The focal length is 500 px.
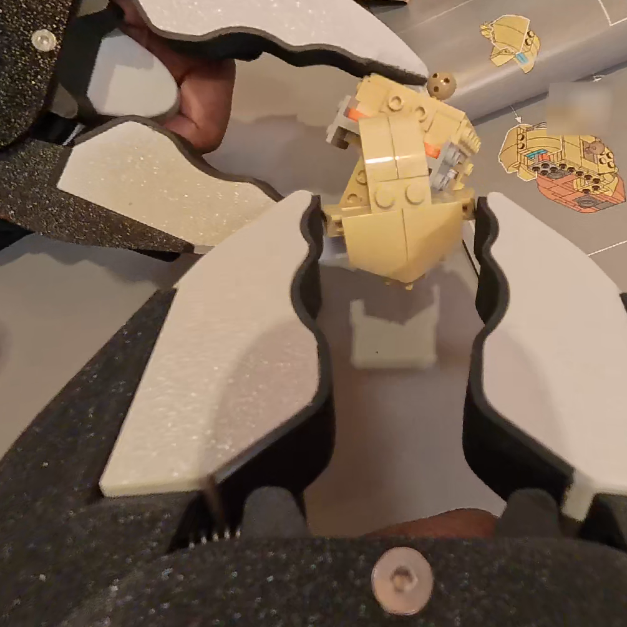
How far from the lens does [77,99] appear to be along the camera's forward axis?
0.15 metres

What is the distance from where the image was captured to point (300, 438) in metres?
0.07

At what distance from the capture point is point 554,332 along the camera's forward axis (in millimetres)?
80

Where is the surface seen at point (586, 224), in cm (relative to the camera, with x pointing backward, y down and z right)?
(-21.0, -4.2, 12.6)

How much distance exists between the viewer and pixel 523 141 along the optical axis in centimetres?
22.8

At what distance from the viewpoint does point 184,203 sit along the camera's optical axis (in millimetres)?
151

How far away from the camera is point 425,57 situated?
223 millimetres

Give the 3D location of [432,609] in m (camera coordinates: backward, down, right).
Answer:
(-0.052, 0.027, 0.012)

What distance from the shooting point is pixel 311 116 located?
276mm

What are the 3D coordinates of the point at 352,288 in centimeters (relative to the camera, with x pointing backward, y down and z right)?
(-24.1, -1.4, 2.0)

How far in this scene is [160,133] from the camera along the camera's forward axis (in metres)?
0.15

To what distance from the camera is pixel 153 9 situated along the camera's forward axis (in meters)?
0.14
